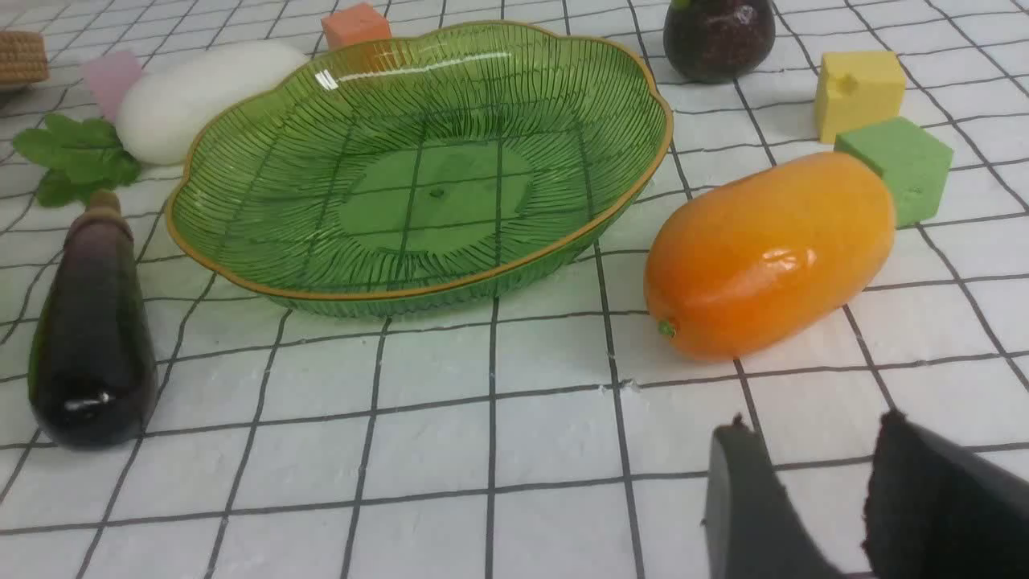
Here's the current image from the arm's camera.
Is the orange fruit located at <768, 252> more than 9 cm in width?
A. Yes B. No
B. No
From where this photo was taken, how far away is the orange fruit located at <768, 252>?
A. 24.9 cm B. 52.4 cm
A. 24.9 cm
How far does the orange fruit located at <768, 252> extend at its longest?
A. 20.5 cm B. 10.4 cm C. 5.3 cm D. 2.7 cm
B. 10.4 cm
